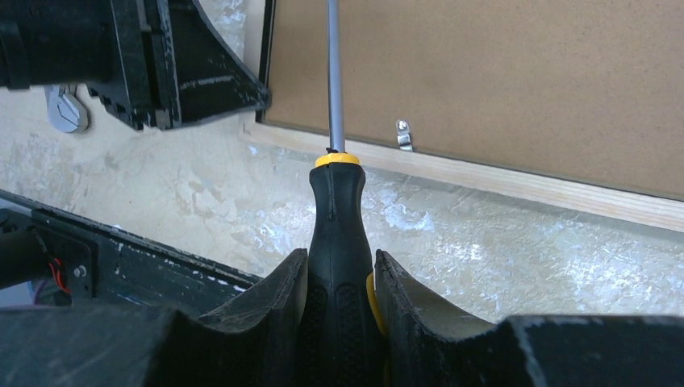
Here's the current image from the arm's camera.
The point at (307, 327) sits 4.0 inches from the camera.
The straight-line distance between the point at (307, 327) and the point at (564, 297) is 7.2 inches.
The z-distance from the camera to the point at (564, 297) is 8.4 inches.
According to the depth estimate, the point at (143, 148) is 13.3 inches from the camera.
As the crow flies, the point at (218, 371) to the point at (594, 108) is 8.3 inches.
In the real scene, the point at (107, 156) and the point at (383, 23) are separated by 12.4 inches, point to point.
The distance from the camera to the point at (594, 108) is 7.2 inches.
